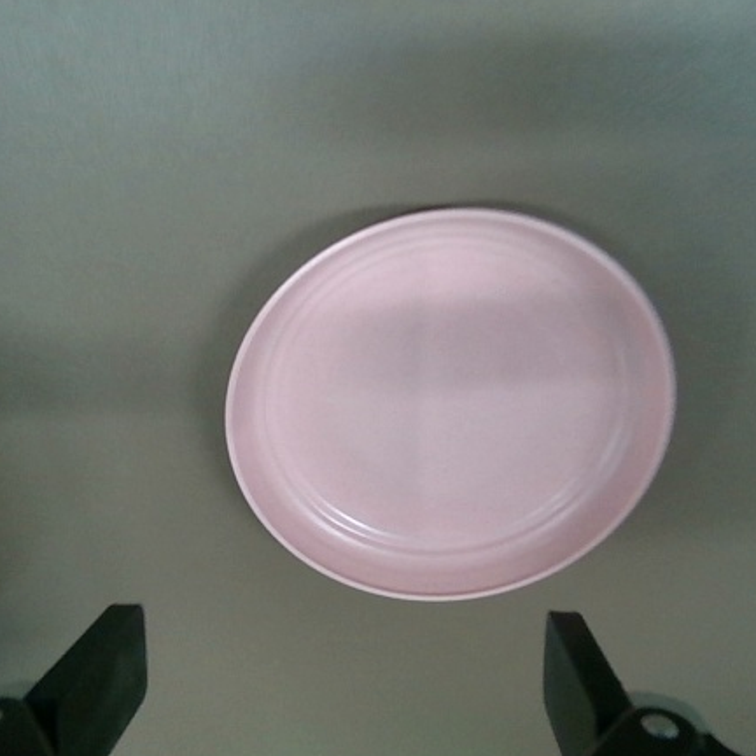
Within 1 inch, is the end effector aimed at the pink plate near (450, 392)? no
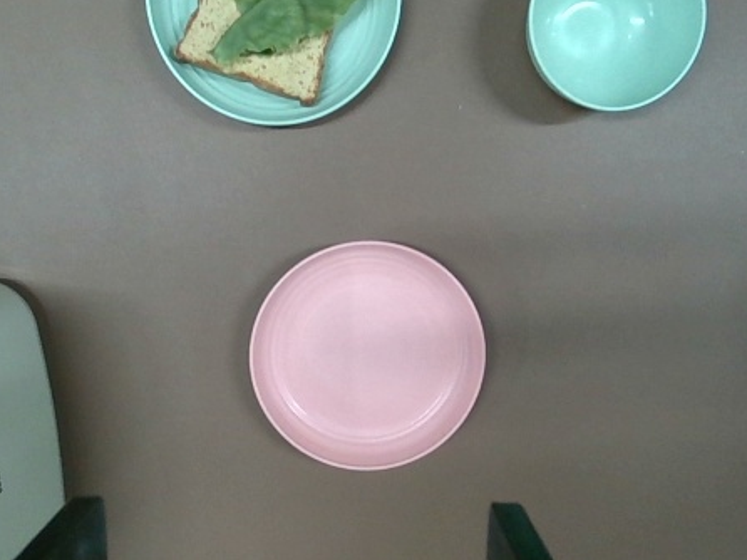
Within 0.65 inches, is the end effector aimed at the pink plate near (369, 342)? no
